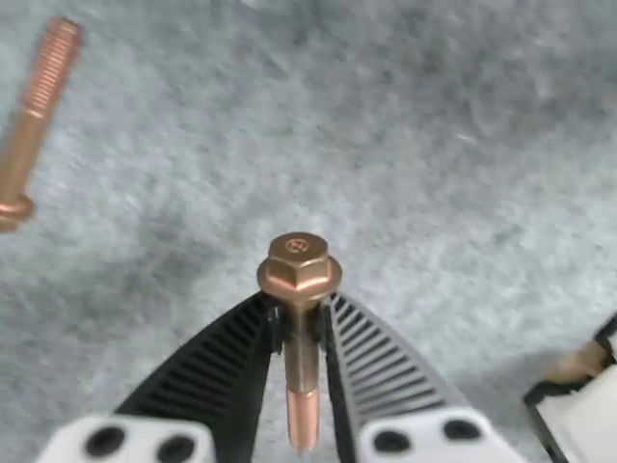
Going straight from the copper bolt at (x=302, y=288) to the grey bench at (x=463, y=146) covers 9.2cm.
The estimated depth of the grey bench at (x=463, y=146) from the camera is 16.3cm.
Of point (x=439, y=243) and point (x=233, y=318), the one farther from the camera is point (x=439, y=243).
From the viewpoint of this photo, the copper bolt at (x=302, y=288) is 11.0cm away.
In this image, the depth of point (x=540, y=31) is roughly 14.5cm.
